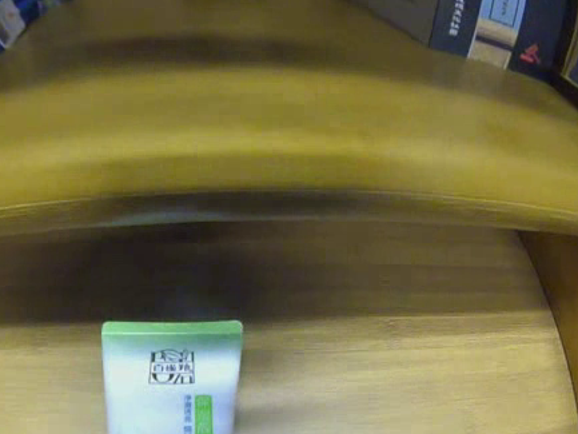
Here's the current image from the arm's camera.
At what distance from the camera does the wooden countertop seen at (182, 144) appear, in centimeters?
Roughly 14 centimeters
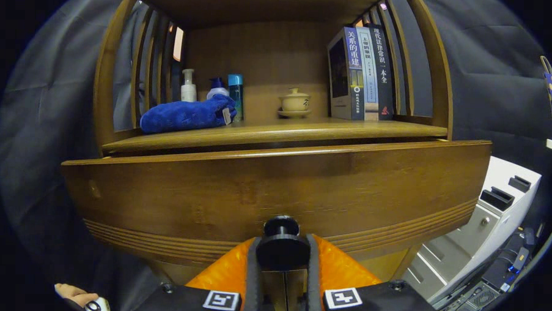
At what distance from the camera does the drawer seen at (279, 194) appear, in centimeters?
Roughly 14 centimeters
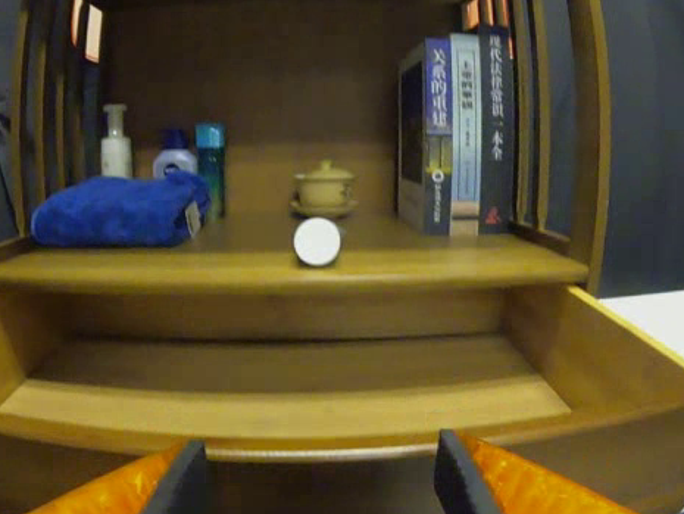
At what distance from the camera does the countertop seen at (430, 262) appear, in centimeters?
Roughly 41 centimeters
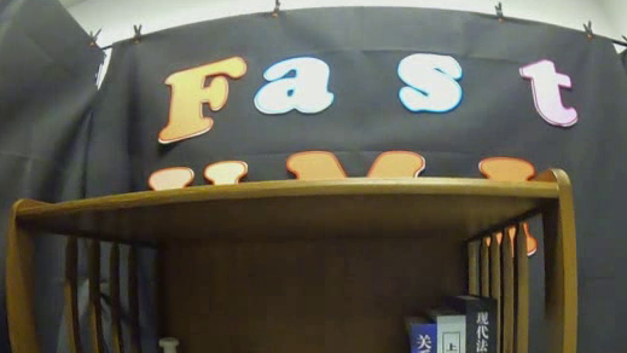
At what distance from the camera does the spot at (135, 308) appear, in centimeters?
Roughly 58 centimeters
